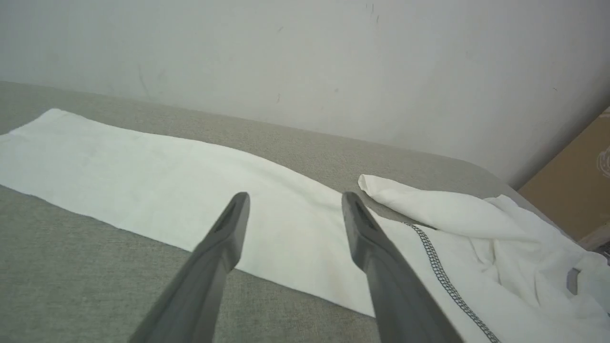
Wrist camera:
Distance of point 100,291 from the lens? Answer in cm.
13.0 cm
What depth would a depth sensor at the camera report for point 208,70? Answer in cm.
46.3 cm
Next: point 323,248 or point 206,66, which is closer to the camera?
point 323,248
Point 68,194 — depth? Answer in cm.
17.0 cm
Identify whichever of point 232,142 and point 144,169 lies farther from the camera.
point 232,142
